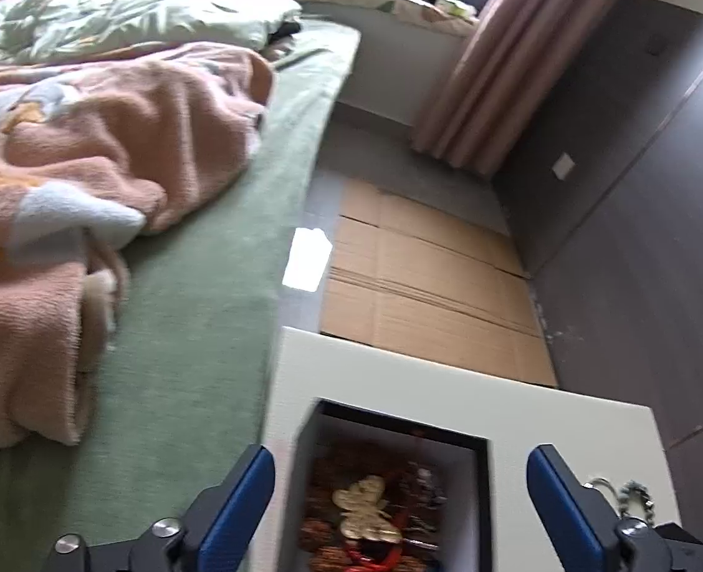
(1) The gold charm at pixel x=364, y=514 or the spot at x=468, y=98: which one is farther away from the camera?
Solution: spot at x=468, y=98
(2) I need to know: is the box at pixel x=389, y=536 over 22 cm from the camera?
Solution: no
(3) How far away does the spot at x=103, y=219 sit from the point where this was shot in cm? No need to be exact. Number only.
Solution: 22
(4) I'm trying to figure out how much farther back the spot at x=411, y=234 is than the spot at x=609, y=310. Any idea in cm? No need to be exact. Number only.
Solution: 36
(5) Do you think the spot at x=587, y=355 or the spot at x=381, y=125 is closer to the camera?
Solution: spot at x=587, y=355
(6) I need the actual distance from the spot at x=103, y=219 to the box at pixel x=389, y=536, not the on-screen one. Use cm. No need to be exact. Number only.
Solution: 26
